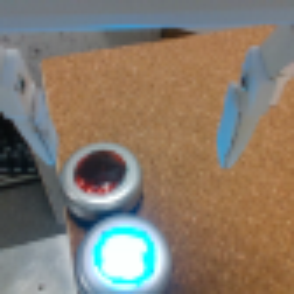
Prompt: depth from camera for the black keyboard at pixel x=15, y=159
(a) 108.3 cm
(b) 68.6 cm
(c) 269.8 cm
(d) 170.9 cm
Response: d

